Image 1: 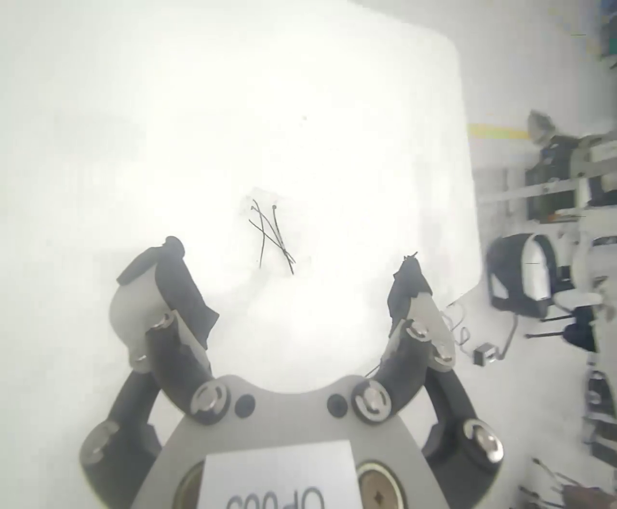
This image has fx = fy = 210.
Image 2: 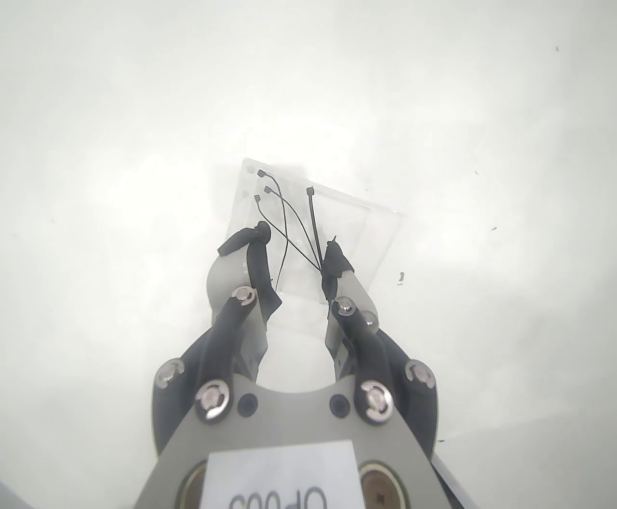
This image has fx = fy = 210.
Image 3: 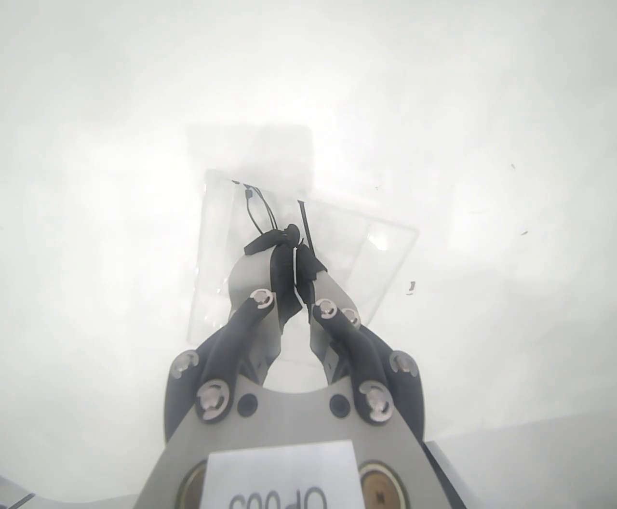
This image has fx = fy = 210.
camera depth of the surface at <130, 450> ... 23.4 cm
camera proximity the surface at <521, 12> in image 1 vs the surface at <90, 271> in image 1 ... the surface at <90, 271> in image 1
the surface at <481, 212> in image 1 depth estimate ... 185.9 cm
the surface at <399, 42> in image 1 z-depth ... 41.3 cm
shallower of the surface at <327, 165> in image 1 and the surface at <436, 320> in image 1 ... the surface at <436, 320> in image 1
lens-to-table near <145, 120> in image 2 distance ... 14.4 cm
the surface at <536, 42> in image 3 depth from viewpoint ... 10.4 cm
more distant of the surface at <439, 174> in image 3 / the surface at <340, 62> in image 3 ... the surface at <439, 174> in image 3
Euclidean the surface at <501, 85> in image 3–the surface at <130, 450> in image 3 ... 43.6 cm
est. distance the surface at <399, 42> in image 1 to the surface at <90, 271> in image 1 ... 61.6 cm
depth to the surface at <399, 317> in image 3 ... 16.9 cm
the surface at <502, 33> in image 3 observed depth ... 10.3 cm
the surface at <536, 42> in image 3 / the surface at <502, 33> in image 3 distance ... 1.8 cm
